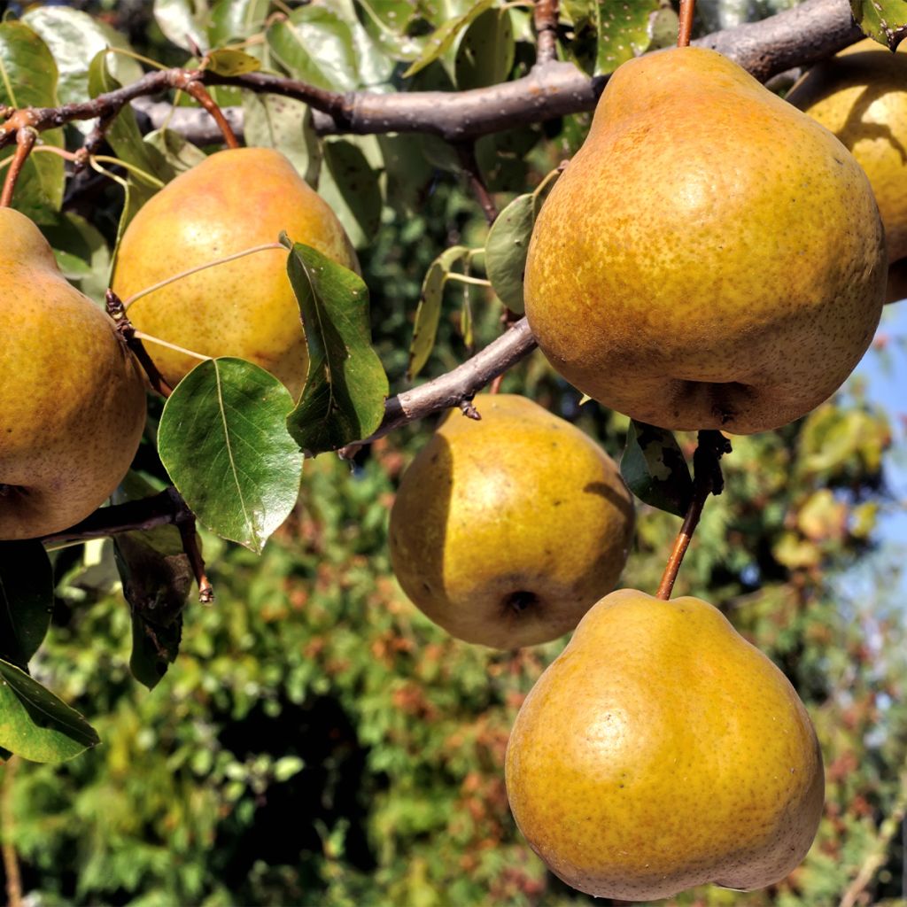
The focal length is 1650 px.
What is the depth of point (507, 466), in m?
0.50
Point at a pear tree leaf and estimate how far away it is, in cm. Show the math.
Location: (334, 355)
Opposite edges: (325, 256), (343, 445)
Size in pixels = sqrt((343 - 325)^2 + (445 - 256)^2) = 190 px
Physical size: about 4.7 cm
Depth = focal length * physical size / size in pixels = 1650 * 4.7 / 190 = 40.8 cm
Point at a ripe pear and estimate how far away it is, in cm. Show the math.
Location: (705, 251)
Opposite edges: (667, 50), (740, 430)
Size in pixels = sqrt((740 - 667)^2 + (430 - 50)^2) = 387 px
Physical size: about 8.8 cm
Depth = focal length * physical size / size in pixels = 1650 * 8.8 / 387 = 37.5 cm
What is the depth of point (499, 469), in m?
0.51
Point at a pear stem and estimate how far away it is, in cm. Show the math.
Location: (696, 502)
Opposite edges: (662, 599), (718, 431)
Size in pixels = sqrt((718 - 662)^2 + (599 - 431)^2) = 177 px
Physical size: about 4.6 cm
Depth = focal length * physical size / size in pixels = 1650 * 4.6 / 177 = 42.9 cm
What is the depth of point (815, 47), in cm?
45.6
